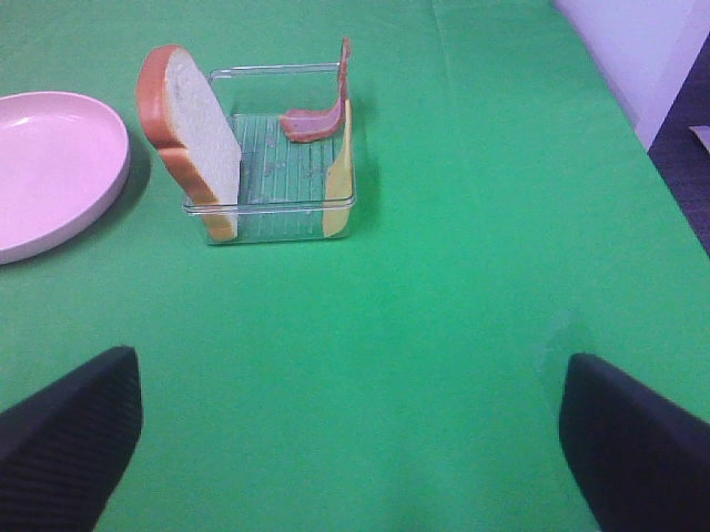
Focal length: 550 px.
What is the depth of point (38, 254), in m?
0.438
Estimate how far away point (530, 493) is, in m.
0.329
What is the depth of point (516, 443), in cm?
34.7
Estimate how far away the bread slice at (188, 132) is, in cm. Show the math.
Real size ≈ 11.7 cm
Opposite edges: (150, 52), (222, 203)
Apparent size = √((222 - 150)² + (203 - 52)²) = 167 px
Distance = focal length × real size / apparent size = 550 × 11.7 / 167 = 38.5 cm
